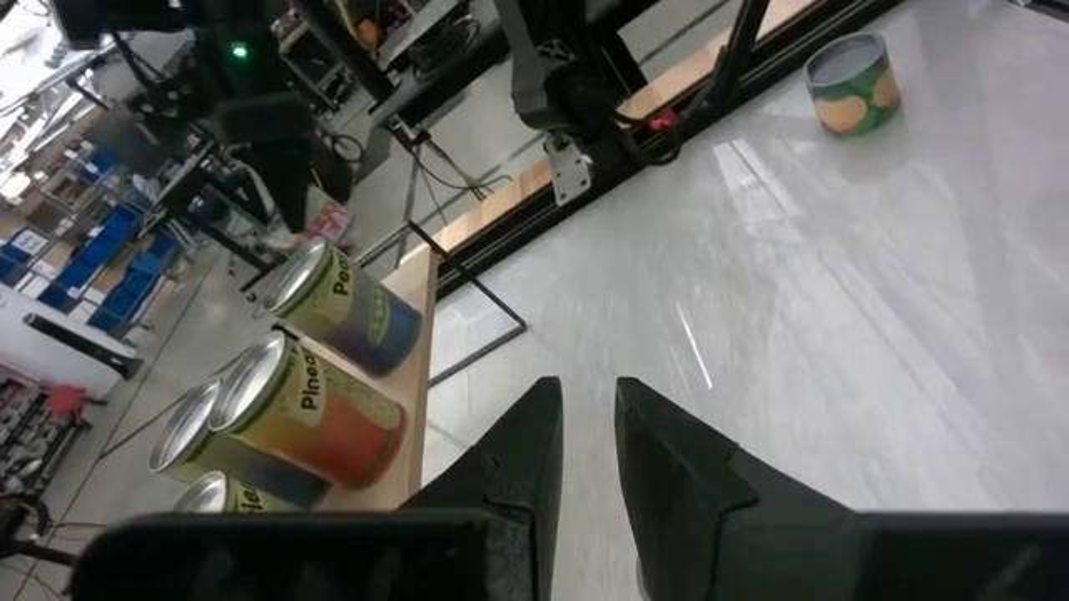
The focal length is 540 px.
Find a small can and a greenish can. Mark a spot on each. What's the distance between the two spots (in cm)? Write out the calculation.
Small can: at (298, 409), depth ≈ 30.9 cm
Greenish can: at (852, 82), depth ≈ 43.5 cm
Offset in the image plane ≈ 46.0 cm
Depth offset = 43.5 - 30.9 = 12.6 cm
Straight-line distance = sqrt(offset in the image plane^2 + depth offset^2) = sqrt(46.0^2 + 12.6^2) = 47.7 cm
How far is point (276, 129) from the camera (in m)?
0.374
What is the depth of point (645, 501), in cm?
8.4
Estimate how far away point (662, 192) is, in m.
0.588
